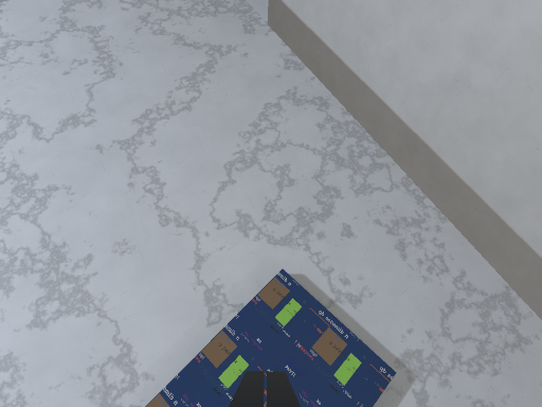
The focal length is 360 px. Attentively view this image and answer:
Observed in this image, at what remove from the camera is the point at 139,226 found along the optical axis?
45.7cm

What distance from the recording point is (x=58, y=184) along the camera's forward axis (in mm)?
482

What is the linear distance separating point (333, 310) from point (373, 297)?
50 mm

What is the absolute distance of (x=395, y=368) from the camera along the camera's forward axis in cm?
38.5

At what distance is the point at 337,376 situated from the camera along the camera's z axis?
362 mm

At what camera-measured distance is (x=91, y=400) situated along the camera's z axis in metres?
0.357

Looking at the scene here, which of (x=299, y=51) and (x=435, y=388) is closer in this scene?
(x=435, y=388)

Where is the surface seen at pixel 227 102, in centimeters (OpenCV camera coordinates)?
(-7.0, -16.2, 57.5)

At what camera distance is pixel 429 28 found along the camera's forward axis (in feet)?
1.954

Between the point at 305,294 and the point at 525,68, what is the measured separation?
432 mm

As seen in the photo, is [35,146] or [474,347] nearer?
[474,347]

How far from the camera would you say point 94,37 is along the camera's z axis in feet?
2.104

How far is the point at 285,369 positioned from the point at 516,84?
1.637ft

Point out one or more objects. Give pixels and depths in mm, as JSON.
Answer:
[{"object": "book", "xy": [285, 344], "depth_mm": 375}]

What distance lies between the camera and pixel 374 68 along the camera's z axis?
748 mm

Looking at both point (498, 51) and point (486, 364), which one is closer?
point (486, 364)

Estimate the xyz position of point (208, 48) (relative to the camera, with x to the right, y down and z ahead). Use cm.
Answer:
(-11.3, -27.7, 64.1)

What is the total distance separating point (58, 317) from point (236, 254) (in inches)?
8.15
